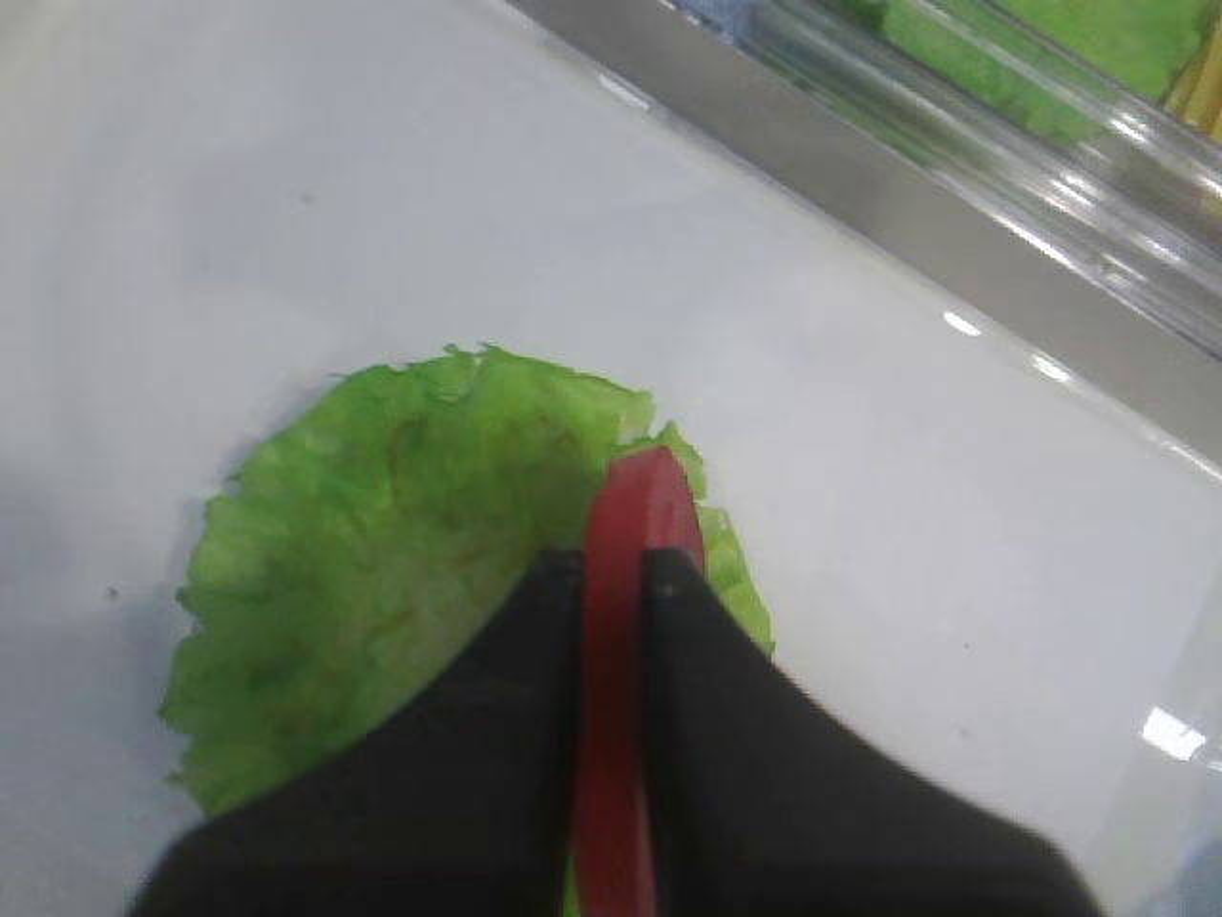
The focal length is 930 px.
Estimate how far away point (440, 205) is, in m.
0.216
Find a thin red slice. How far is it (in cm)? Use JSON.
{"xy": [642, 507], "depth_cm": 13.7}
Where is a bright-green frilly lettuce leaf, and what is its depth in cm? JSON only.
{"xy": [379, 526], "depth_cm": 18.4}
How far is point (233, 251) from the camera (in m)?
0.208
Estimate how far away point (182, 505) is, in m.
0.199
